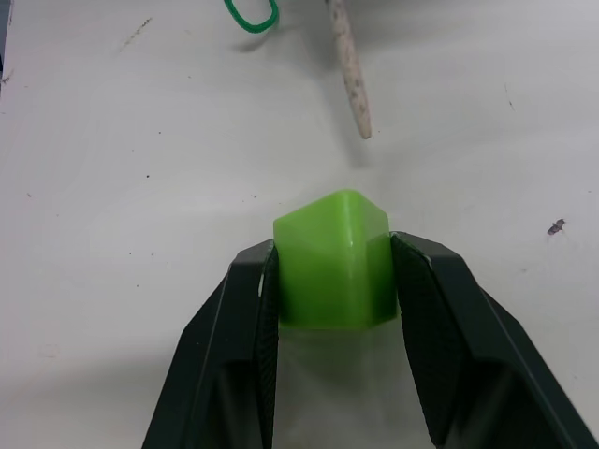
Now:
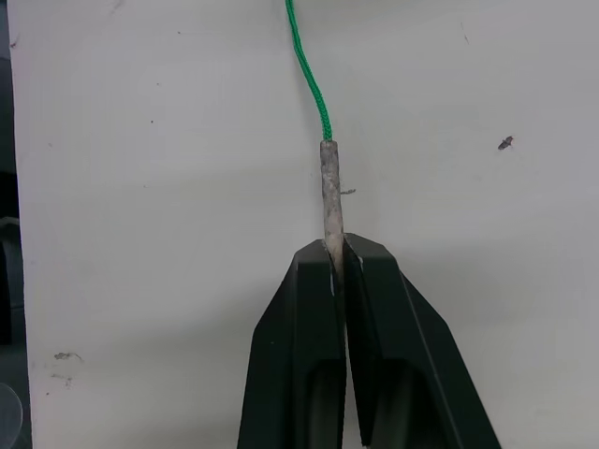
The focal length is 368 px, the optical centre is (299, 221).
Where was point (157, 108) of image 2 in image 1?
[154, 162]
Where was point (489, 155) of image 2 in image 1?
[536, 242]
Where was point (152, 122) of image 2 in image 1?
[146, 177]
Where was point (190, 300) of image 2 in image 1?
hidden
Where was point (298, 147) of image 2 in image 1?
hidden
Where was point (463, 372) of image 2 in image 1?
on the gripper
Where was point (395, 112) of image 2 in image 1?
[427, 184]
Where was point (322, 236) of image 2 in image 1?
hidden
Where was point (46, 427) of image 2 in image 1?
out of view
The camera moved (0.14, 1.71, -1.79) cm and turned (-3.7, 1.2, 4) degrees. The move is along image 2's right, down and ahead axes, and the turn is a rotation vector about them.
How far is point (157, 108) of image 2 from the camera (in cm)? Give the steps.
Match in image 1: (154, 162)
Lens distortion: small
With the camera's turn undone = (154, 162) rotated by (3.7, -1.2, -4) degrees = (139, 148)
Parallax in y = 148 − 108 = 40 px
Pixels from centre = 148 − 221 = -73 px
Depth = (focal length × move down − pixels from centre × move ahead) / parallax = (368 × 1.71 − (-73) × (-1.79)) / 40 = (629.28 − 130.67) / 40 = 498.61 / 40 = 12.5 cm
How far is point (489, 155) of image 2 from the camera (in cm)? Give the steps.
Match in image 1: (536, 242)
Lens distortion: small
With the camera's turn undone = (536, 242) rotated by (3.7, -1.2, -4) degrees = (525, 202)
Parallax in y = 202 − 155 = 47 px
Pixels from centre = 202 − 221 = -19 px
Depth = (focal length × move down − pixels from centre × move ahead) / parallax = (368 × 1.71 − (-19) × (-1.79)) / 47 = (629.28 − 34.01) / 47 = 595.27 / 47 = 12.7 cm
